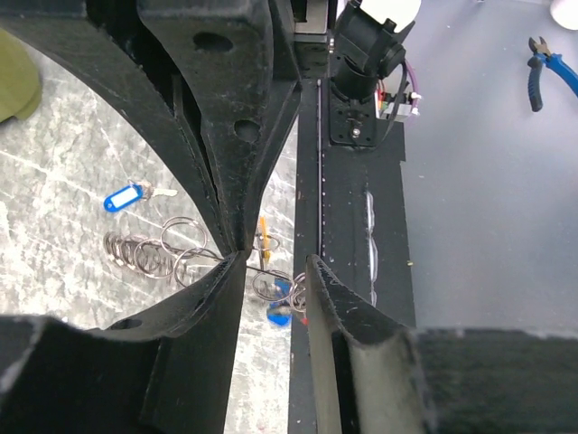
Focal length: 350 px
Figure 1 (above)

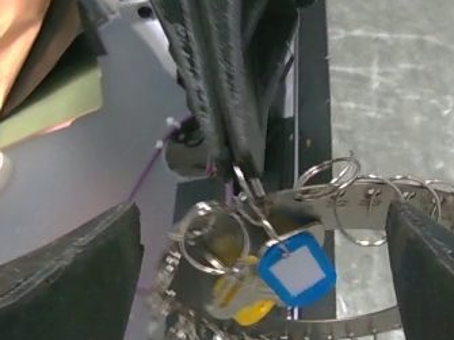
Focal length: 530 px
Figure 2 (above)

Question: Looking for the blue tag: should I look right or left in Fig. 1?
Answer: left

